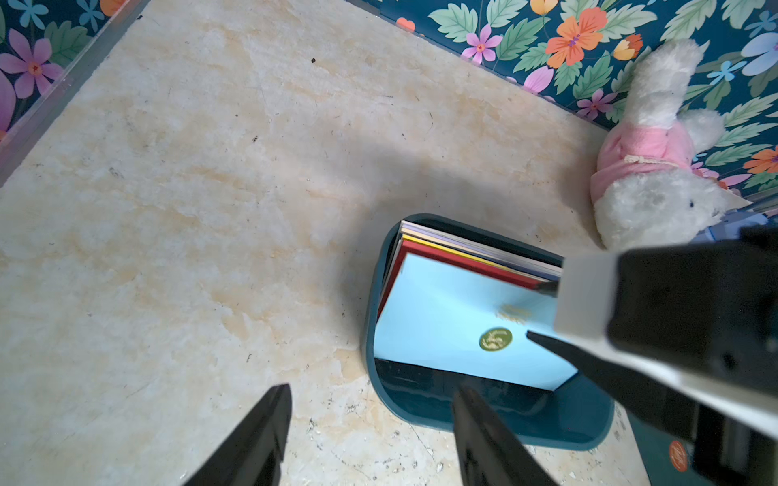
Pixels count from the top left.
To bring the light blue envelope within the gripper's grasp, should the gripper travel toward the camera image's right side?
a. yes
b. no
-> a
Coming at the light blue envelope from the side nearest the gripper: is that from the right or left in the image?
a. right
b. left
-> b
